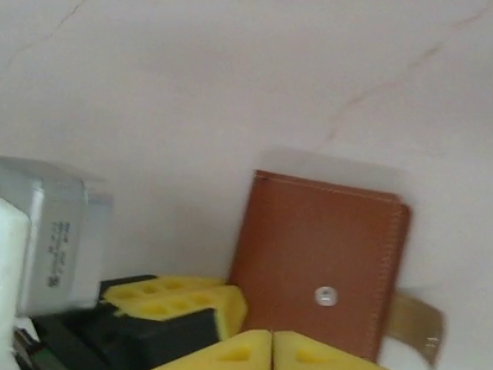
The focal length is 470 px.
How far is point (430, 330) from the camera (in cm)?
21.2
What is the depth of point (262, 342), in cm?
8.4
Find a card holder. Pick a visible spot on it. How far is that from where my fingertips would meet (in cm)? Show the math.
Where the fingertips would meet: at (274, 352), depth ≈ 9.4 cm
Card holder: at (320, 258), depth ≈ 22.0 cm
Forward = object depth − fingertip depth = 22.0 − 9.4 = 12.6 cm
Right of the fingertips ≈ 2.3 cm
Down from the fingertips ≈ 0.1 cm
Straight-line distance = √(forward² + right² + down²) = √(12.6² + 2.3² + 0.1²) = 12.8 cm
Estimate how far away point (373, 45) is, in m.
0.23
